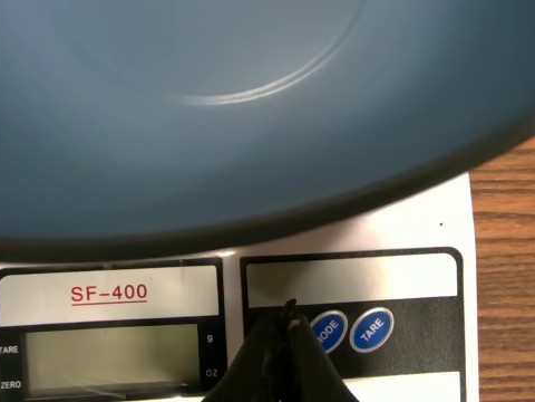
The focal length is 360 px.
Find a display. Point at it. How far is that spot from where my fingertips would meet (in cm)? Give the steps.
Where the fingertips would meet: pixel (284, 330), depth: about 9.5 cm
Display: pixel (99, 361), depth: about 10.6 cm
Forward = object depth - fingertip depth = 10.6 - 9.5 = 1.1 cm
Right of the fingertips: about -5.5 cm
Down from the fingertips: about 1.3 cm
Distance = sqrt(forward^2 + right^2 + down^2) = sqrt(1.1^2 + (-5.5)^2 + 1.3^2) = 5.8 cm
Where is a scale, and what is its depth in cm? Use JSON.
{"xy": [112, 331], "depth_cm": 10.7}
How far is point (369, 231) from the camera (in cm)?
11.0
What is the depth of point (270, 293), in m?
0.11
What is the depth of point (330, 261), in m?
0.11
